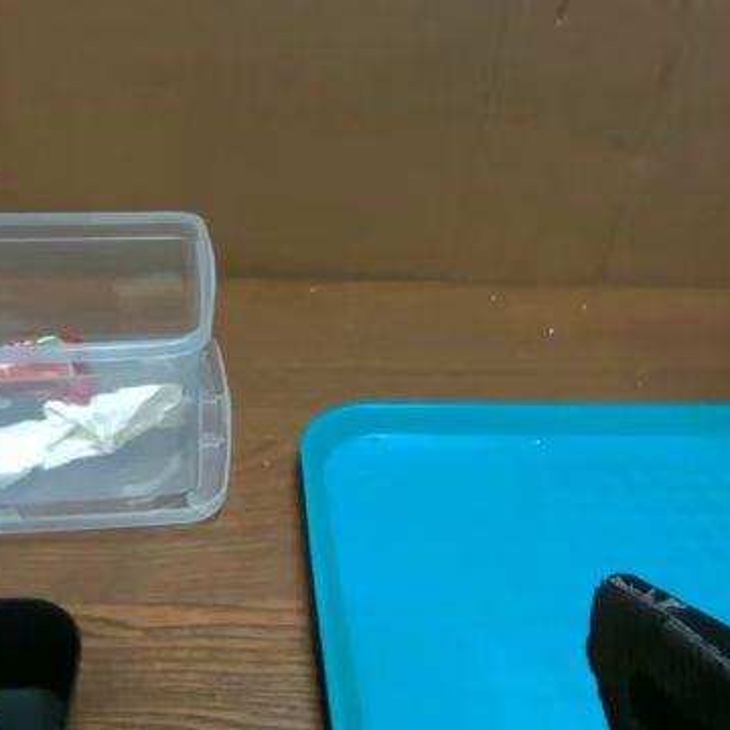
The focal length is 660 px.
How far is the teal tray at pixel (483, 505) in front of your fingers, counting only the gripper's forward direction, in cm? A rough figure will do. 21
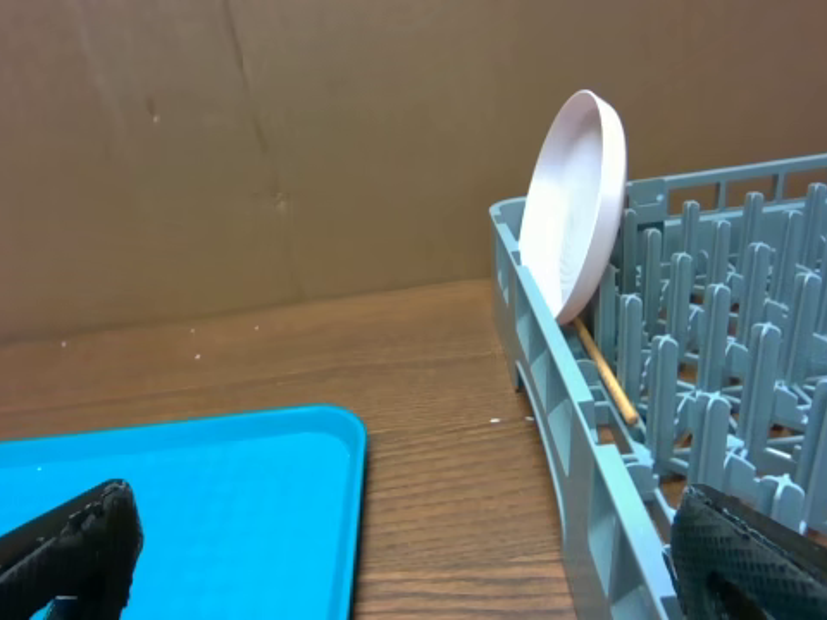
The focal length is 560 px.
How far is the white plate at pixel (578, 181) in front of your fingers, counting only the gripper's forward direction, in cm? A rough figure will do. 39
